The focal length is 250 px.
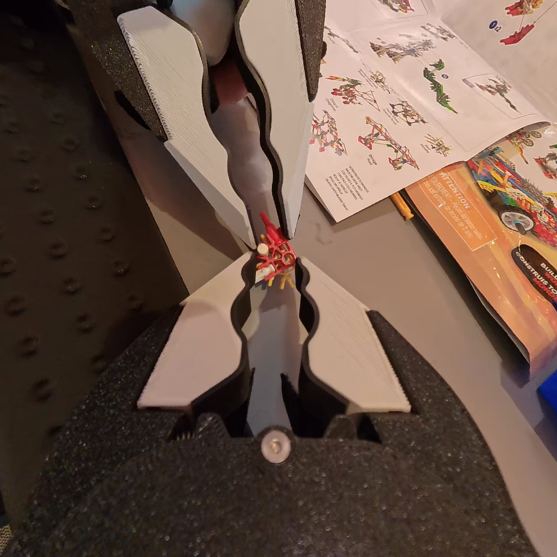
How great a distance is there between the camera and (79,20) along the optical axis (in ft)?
0.300

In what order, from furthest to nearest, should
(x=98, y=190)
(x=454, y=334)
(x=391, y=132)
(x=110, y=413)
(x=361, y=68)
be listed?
(x=361, y=68), (x=391, y=132), (x=454, y=334), (x=98, y=190), (x=110, y=413)

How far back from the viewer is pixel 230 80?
0.467 ft

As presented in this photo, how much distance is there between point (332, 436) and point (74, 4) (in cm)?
15.7

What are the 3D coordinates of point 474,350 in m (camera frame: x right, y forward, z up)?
(0.139, 0.180, -0.052)

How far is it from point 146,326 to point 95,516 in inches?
3.90

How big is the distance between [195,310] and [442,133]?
25.9 cm

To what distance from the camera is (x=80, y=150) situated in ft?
0.513

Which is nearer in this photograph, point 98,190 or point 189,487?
point 189,487

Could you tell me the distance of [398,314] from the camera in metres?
0.180

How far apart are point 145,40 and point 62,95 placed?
0.118 metres

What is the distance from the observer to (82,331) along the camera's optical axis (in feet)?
0.409

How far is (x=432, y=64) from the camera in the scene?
262mm

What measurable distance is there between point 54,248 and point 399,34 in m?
0.382

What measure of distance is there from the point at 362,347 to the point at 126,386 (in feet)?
0.222

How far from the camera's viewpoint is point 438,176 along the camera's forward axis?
0.681 ft

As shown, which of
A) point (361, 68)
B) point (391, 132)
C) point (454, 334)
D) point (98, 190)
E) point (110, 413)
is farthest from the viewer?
point (361, 68)

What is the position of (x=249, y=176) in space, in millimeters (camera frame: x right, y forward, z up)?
(-23, 195, 77)

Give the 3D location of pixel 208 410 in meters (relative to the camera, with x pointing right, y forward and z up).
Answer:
(-0.018, 0.064, -0.034)

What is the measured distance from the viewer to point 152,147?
189mm

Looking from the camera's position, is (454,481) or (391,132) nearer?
(454,481)

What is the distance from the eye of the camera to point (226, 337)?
0.268ft

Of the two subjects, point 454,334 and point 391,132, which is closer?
point 454,334
